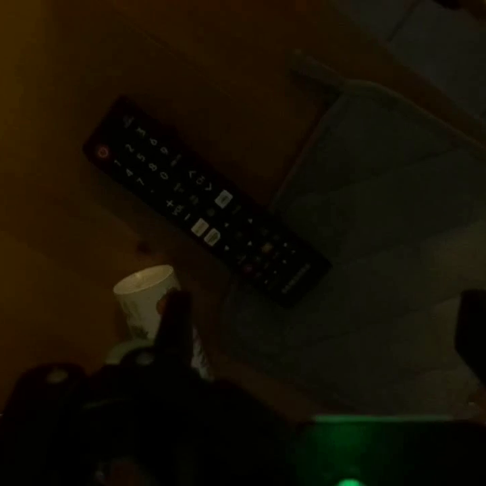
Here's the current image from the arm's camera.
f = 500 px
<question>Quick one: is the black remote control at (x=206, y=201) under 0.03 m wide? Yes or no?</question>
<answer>no</answer>
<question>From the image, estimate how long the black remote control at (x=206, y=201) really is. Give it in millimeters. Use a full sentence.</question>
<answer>Lengthwise, the black remote control at (x=206, y=201) comes in at around 173 mm.</answer>
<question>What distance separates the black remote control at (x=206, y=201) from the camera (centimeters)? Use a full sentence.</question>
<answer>In this image, the depth of the black remote control at (x=206, y=201) is roughly 30.2 cm.</answer>
